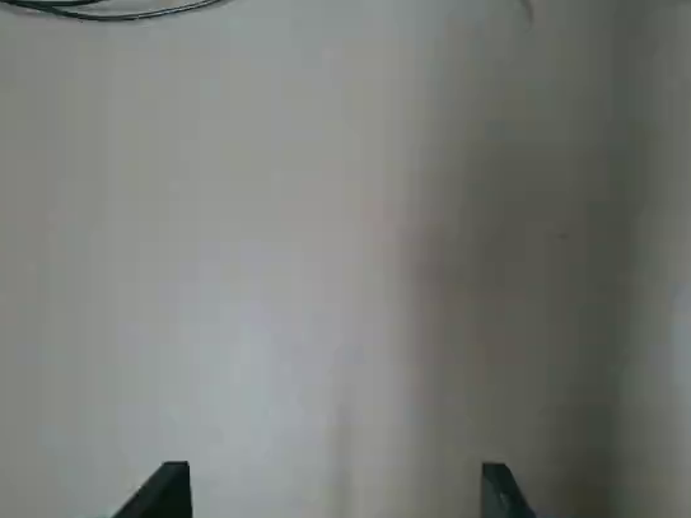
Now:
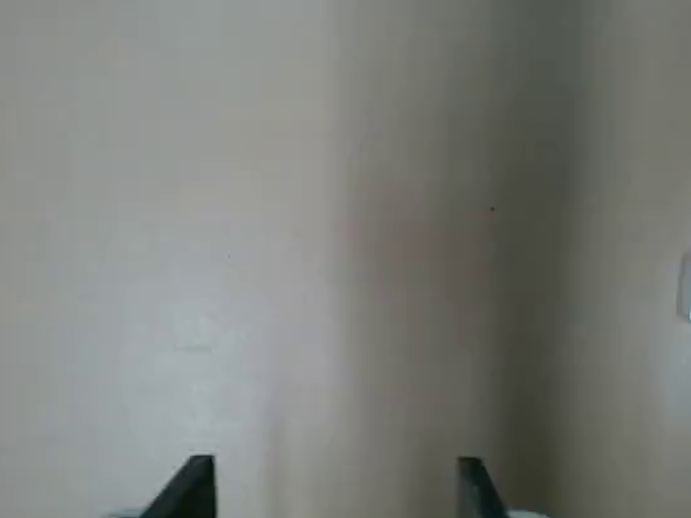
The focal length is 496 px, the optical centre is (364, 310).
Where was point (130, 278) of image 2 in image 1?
[242, 289]
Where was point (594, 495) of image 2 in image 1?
[657, 516]
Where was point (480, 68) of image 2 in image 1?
[553, 117]
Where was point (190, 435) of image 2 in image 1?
[282, 433]
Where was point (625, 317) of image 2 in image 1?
[686, 344]
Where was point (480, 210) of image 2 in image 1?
[550, 241]
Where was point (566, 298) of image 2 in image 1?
[630, 323]
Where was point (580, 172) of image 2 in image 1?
[643, 209]
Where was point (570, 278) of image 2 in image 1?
[633, 305]
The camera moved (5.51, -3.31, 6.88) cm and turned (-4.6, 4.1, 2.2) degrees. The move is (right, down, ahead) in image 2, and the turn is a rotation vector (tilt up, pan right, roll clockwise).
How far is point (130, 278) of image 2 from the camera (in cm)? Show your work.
Same point in image 1: (242, 289)
Lens distortion: small
Without the rotation = (242, 289) rotated by (4.6, -4.1, -2.2) degrees = (201, 254)
Parallax in x = 201 - 130 = 71 px
Pixels from centre = 201 - 364 = -163 px
Depth = (focal length * move right - pixels from centre * move ahead) / parallax = (496 * 5.51 - (-163) * 6.88) / 71 = (2732.96 - (-1121.44)) / 71 = 3854.4 / 71 = 54.3 cm
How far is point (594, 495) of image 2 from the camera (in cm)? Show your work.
Same point in image 1: (657, 516)
Lens distortion: small
Without the rotation = (657, 516) rotated by (4.6, -4.1, -2.2) degrees = (610, 454)
Parallax in y = 454 - 495 = -41 px
Pixels from centre = 454 - 310 = 144 px
Depth = (focal length * move down - pixels from centre * move ahead) / parallax = (496 * (-3.31) - 144 * 6.88) / (-41) = (-1641.76 - 990.72) / (-41) = -2632.48 / (-41) = 64.2 cm
